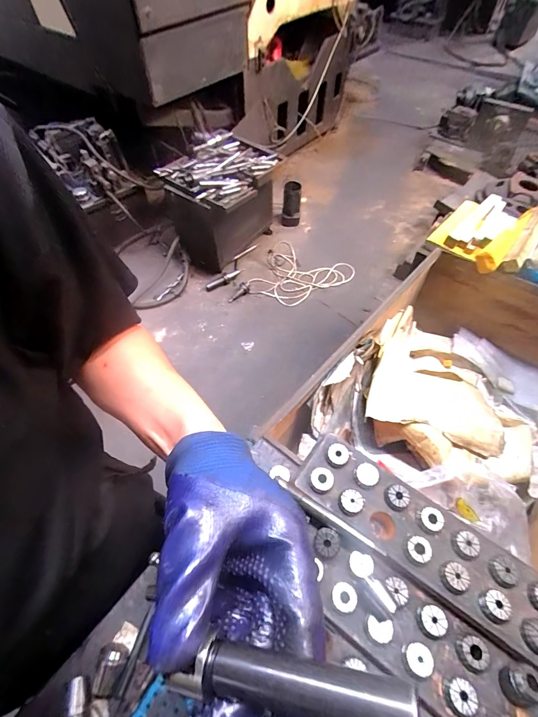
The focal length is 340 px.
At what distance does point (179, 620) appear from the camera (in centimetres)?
16.4

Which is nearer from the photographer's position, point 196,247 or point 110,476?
point 110,476

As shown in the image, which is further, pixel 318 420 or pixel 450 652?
pixel 318 420

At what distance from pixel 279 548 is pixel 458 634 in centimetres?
34.1

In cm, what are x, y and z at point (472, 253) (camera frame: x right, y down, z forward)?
(61.8, -31.9, 103.9)

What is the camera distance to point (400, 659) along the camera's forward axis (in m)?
0.37

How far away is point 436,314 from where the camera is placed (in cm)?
114.5

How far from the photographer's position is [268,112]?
2.08 meters

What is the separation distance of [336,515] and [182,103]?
228.1 centimetres

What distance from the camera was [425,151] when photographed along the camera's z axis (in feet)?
7.36

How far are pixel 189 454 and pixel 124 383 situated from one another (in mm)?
134

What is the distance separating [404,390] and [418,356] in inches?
10.52

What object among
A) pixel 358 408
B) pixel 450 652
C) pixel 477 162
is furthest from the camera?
pixel 477 162

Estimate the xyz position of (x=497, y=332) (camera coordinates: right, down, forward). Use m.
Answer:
(0.712, -0.081, 1.068)

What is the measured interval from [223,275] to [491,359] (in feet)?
4.21

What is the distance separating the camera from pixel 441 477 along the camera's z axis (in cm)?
75.0

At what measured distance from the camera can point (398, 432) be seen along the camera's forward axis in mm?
799

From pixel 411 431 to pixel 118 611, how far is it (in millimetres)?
635

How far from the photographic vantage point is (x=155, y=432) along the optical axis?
0.28 m

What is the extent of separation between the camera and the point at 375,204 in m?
2.21

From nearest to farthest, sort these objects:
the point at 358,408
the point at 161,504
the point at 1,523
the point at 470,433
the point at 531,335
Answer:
the point at 1,523 < the point at 161,504 < the point at 470,433 < the point at 358,408 < the point at 531,335

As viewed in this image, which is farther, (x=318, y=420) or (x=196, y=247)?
(x=196, y=247)

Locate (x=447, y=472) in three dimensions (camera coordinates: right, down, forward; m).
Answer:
(0.391, 0.250, 0.749)
